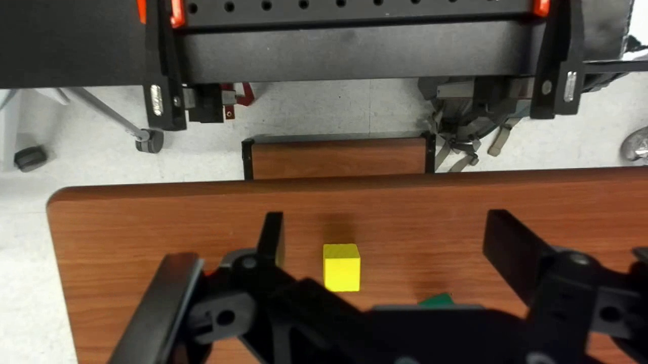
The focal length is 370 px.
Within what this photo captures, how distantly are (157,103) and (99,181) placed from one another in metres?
1.050

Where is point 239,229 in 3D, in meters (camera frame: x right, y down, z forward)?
(-0.074, 0.041, 0.328)

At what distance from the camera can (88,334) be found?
350 mm

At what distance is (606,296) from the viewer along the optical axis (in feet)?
0.366

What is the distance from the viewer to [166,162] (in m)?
1.131

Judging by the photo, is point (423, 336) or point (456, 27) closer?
point (423, 336)

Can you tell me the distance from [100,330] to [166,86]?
0.812 ft

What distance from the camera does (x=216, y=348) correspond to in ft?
1.165

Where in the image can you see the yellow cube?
(342, 268)

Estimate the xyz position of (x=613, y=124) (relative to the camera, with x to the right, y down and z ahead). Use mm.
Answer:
(854, -173, 1098)

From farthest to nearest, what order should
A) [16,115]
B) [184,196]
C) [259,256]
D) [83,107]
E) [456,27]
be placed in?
[83,107] → [16,115] → [184,196] → [456,27] → [259,256]

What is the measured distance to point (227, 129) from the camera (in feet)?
3.613

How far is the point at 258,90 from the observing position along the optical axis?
41.92 inches

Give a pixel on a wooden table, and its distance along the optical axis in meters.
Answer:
(415, 222), 0.328 meters

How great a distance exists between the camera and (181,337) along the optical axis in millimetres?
86

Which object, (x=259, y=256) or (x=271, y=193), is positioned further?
(x=271, y=193)

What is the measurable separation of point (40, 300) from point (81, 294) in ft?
3.839

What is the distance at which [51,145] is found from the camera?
1.112 m

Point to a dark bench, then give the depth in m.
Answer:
(354, 53), 0.276 m

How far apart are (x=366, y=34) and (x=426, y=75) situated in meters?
0.054
